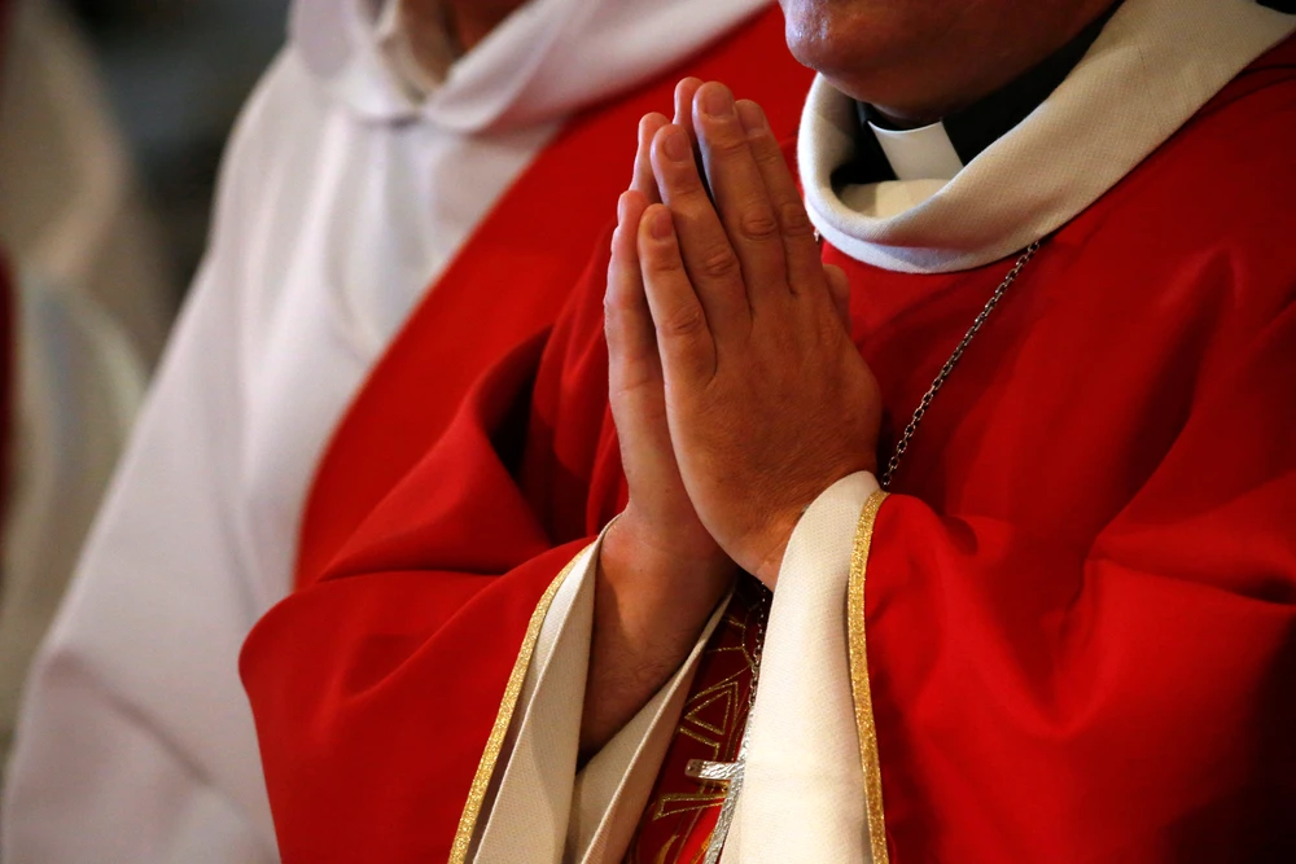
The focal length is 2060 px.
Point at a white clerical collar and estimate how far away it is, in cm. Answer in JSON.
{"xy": [919, 152], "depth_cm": 79.8}
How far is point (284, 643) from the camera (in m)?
0.83
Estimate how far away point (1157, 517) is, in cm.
69.9
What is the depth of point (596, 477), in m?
0.83
